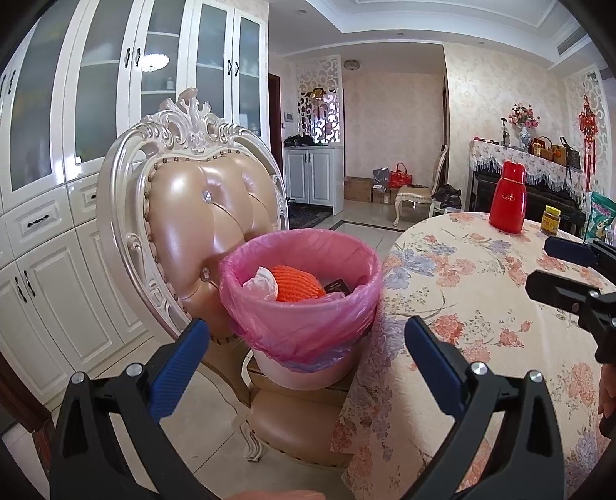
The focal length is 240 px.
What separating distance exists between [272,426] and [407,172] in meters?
4.140

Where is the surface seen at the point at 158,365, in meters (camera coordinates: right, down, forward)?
(-0.054, 0.041, 0.067)

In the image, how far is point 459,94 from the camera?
185.0cm

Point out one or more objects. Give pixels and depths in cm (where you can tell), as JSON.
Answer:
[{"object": "small dark card", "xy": [337, 287]}, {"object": "green bag", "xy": [600, 219]}, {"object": "ornate chair", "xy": [200, 200], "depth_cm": 35.5}, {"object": "orange foam net", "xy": [296, 284]}, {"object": "yellow-lidded jar", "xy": [551, 220]}, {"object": "pink liner", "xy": [303, 307], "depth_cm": 25.7}]

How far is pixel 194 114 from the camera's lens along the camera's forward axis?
38.7 centimetres

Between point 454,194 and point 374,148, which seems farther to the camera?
point 374,148

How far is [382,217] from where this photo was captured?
3262 mm

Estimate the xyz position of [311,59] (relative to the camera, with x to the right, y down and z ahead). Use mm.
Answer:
(64, -2970, 2735)

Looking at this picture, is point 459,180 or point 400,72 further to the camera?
point 400,72

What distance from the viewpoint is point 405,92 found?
10.143 feet

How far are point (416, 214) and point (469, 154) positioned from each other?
3.748 ft

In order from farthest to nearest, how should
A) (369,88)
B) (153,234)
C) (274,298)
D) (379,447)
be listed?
(369,88), (274,298), (153,234), (379,447)

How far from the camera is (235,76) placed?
4.226 ft

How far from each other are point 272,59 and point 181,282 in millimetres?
3559

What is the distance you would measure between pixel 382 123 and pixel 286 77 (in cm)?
182.1

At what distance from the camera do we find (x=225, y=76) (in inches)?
48.21

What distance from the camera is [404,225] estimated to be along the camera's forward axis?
2902mm

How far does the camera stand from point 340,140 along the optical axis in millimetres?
3140
